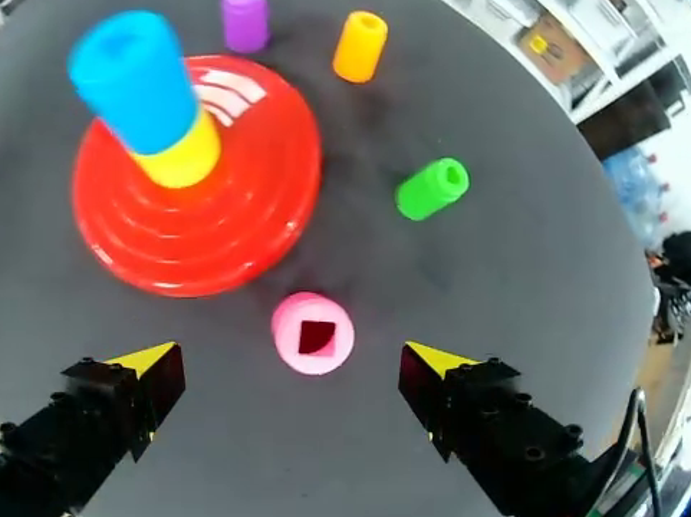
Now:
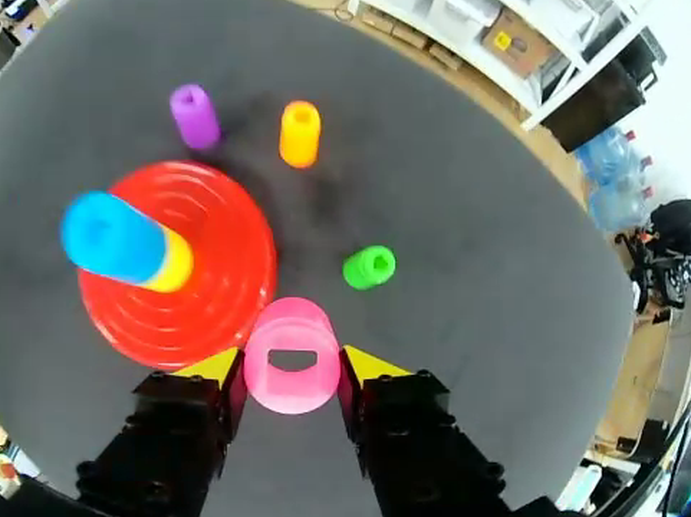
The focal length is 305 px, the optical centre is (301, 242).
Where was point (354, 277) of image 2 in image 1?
[412, 200]
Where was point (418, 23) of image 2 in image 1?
[460, 11]
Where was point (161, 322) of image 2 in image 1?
[165, 227]
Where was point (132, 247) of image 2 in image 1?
[161, 71]
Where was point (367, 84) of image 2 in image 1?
[422, 26]
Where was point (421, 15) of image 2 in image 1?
[462, 6]
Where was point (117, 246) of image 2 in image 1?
[142, 59]
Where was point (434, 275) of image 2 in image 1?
[490, 220]
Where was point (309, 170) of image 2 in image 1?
[364, 86]
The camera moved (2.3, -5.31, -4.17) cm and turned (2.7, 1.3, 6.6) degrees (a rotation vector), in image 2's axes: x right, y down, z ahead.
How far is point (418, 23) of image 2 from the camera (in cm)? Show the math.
Same point in image 1: (460, 11)
Lens distortion: too large to triangulate
Depth by eye ≈ 107.4 cm
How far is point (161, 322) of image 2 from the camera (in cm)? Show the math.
Same point in image 1: (165, 227)
Lens distortion: too large to triangulate
Depth by eye ≈ 20.6 cm
